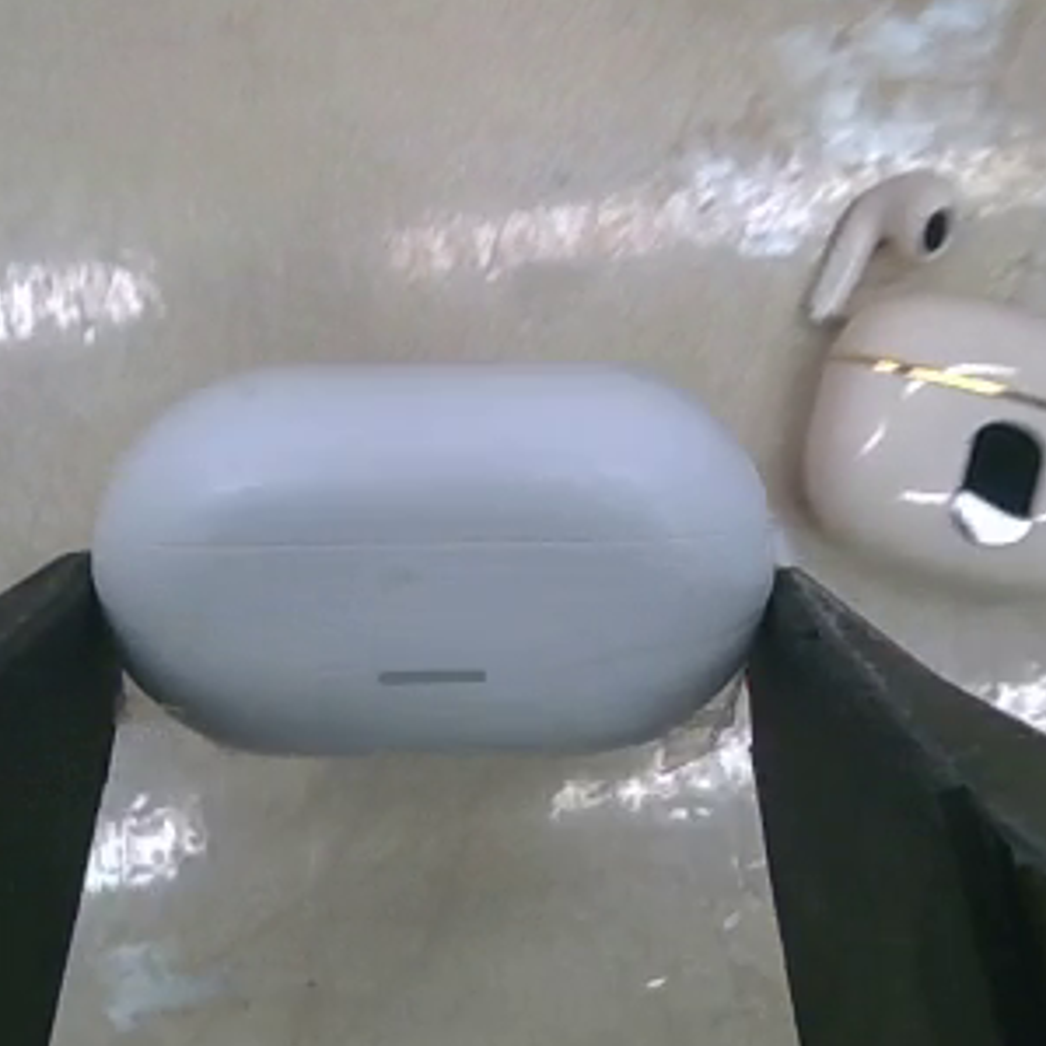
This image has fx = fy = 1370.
Verify: width of the charging case seen at x=351, y=554 > 9 cm? Write 1 for yes and 0 for no.
0

Give me the longest visible dimension of the charging case seen at x=351, y=554. [centimetres] Number only.
6

